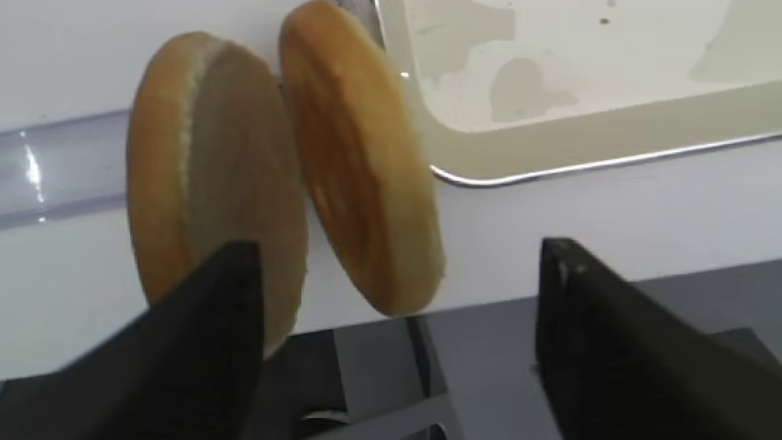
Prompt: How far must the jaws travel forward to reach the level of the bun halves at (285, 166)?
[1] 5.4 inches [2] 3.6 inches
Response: [2] 3.6 inches

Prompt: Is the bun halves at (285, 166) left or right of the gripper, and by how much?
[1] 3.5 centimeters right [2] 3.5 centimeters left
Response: [2] 3.5 centimeters left

